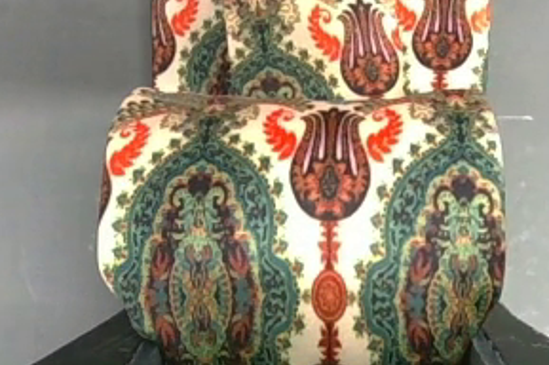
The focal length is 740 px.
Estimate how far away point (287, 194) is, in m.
0.107
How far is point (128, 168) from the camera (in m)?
0.106
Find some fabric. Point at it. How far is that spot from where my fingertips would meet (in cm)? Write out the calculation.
Where the fingertips would meet: at (318, 275), depth: about 14.9 cm
Fabric: at (306, 249), depth: about 10.6 cm
Forward = object depth - fingertip depth = 10.6 - 14.9 = -4.3 cm
Right of the fingertips: about -0.2 cm
Down from the fingertips: about -0.9 cm
Total distance = sqrt(forward^2 + right^2 + down^2) = sqrt((-4.3)^2 + (-0.2)^2 + (-0.9)^2) = 4.4 cm
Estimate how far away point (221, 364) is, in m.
0.107
